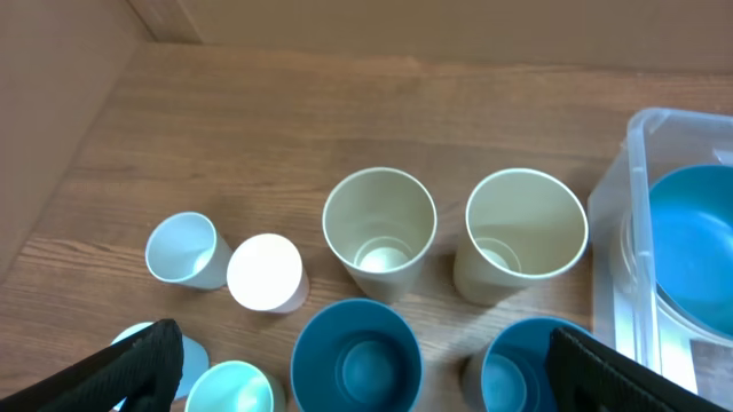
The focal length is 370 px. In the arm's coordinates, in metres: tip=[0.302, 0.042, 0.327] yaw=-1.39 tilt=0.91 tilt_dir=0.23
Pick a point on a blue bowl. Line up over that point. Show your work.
Blue bowl: at (691, 195)
Going straight down, the gripper lands at: (386, 376)
Gap right in the image ≈ 0.323 m
Gap up in the image ≈ 0.172 m
Image right, in the arm's axes = (cos(yaw), sin(yaw)) = (cos(-1.39), sin(-1.39)) = (0.180, -0.984)
Image up, in the arm's axes = (-sin(yaw), cos(yaw)) = (0.984, 0.180)
Move = gap right × image right + gap up × image up = 0.323 × (0.180, -0.984) + 0.172 × (0.984, 0.180) = (0.227, -0.287) m
Goal = tip + move = (0.302, 0.042) + (0.227, -0.287) = (0.529, -0.245) m
Distance to move = √(0.227² + (-0.287)²) = 0.366 m
Lined up before the move (within 0.02 m)? 0.366 ≥ 0.02, so no
